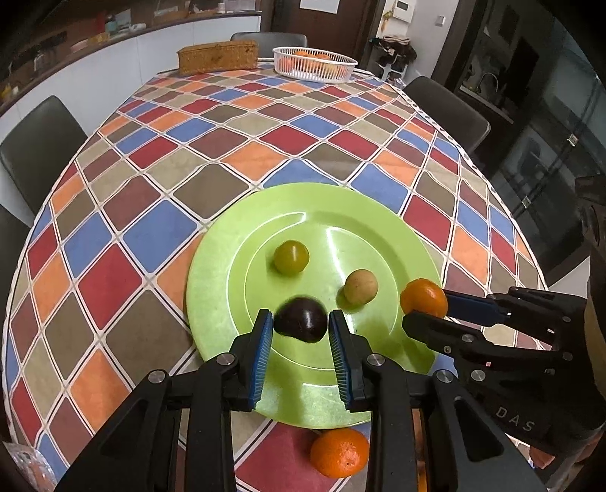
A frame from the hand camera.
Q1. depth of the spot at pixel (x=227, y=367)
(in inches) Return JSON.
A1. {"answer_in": 2.9}

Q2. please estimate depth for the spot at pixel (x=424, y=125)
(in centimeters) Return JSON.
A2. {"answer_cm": 47.7}

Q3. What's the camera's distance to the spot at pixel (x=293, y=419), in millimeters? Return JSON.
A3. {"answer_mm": 125}

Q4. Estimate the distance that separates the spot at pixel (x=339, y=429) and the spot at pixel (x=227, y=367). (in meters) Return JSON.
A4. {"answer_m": 0.104}

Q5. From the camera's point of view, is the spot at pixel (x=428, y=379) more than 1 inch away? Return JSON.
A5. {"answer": true}

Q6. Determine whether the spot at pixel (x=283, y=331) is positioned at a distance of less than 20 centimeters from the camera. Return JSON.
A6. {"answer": true}

